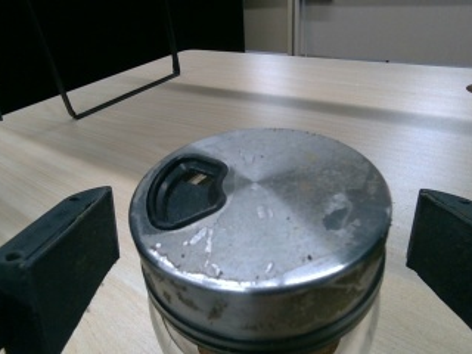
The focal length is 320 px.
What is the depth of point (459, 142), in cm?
27.8
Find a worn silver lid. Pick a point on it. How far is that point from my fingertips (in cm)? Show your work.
Where the fingertips would meet: pixel (256, 196), depth ≈ 11.2 cm
Worn silver lid: pixel (261, 201), depth ≈ 6.4 cm
Forward = object depth − fingertip depth = 6.4 − 11.2 = -4.8 cm
Right of the fingertips ≈ -0.3 cm
Down from the fingertips ≈ -0.2 cm
Total distance = √(forward² + right² + down²) = √((-4.8)² + (-0.3)² + (-0.2)²) = 4.8 cm
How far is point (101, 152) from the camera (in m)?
0.33
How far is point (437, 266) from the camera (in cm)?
8.2
